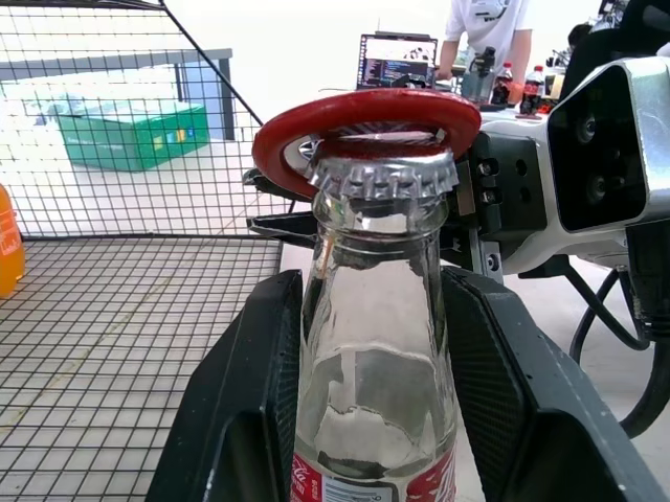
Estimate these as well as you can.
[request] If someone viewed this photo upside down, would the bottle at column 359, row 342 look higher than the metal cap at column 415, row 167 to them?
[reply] yes
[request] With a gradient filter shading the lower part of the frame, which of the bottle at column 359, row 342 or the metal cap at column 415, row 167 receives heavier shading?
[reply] the bottle
